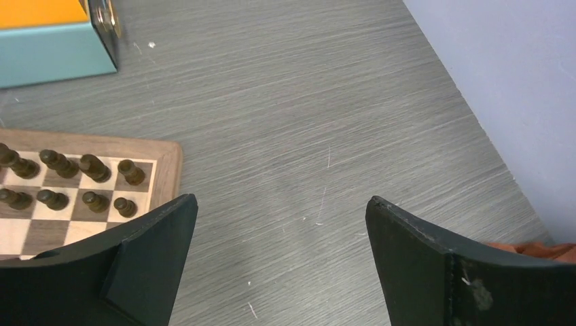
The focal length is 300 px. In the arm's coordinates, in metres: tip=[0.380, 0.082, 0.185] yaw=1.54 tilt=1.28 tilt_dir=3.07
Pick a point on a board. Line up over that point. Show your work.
Board: at (39, 229)
Where the gripper would land: (258, 247)
Offset right in the picture: about -0.191 m
Offset up in the picture: about 0.006 m
Picture right, in the arm's axes = (cos(yaw), sin(yaw)) = (cos(1.54), sin(1.54)) = (0.031, 1.000)
Picture up, in the arm's axes = (-sin(yaw), cos(yaw)) = (-1.000, 0.031)
Move = offset right * picture right + offset up * picture up = -0.191 * (0.031, 1.000) + 0.006 * (-1.000, 0.031) = (-0.012, -0.191) m
Target = tip + move = (0.380, 0.082) + (-0.012, -0.191) = (0.368, -0.109) m
Distance to move = sqrt((-0.012)^2 + (-0.191)^2) = 0.191 m
Lined up before the move (within 0.02 m)? 0.191 >= 0.02, so no
